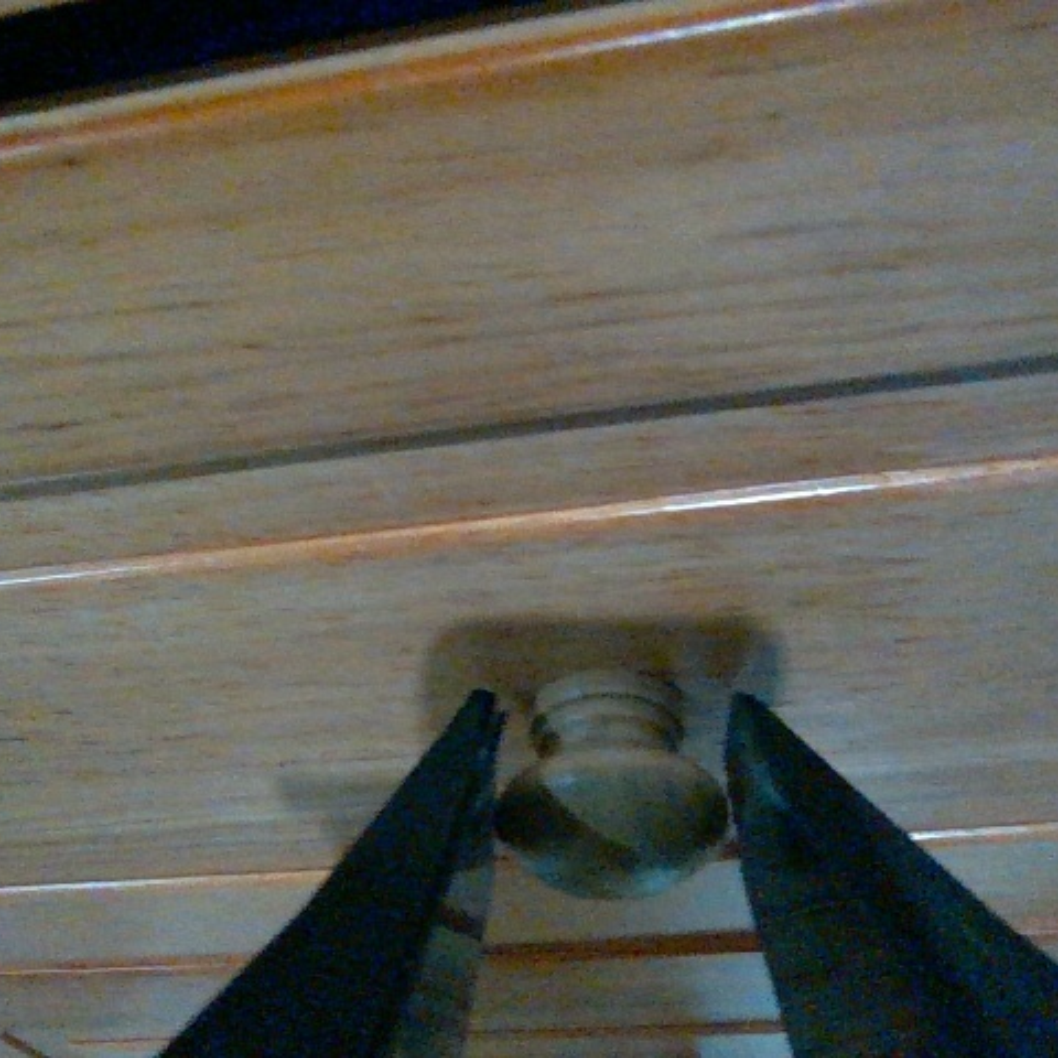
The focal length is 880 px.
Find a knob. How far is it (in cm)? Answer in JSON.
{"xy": [609, 803], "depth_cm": 8.8}
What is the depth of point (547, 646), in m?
0.10
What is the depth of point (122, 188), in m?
0.07
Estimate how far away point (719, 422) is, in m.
0.08
